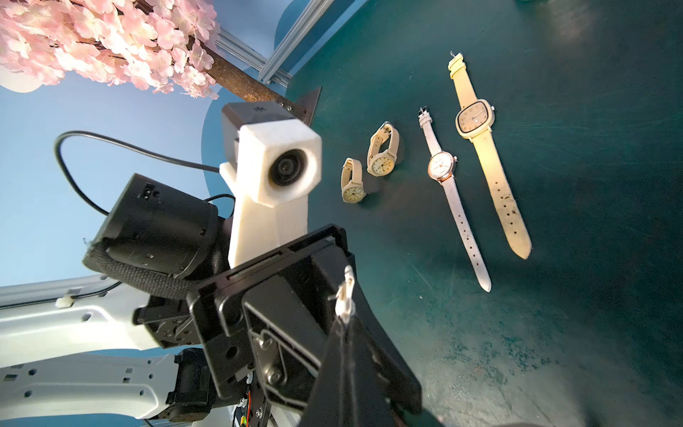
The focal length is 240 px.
farther from lens, the spot at <474, 358> or the spot at <161, 360>: the spot at <161, 360>
depth of the spot at <250, 119>: 12.7 cm
the spot at <369, 340> camera depth: 10.1 cm
further back: the spot at <467, 415> or the spot at <612, 330>: the spot at <467, 415>
depth to the spot at <609, 190>: 16.1 cm
Euclidean distance the spot at <474, 358> to the spot at <609, 190>: 14.8 cm
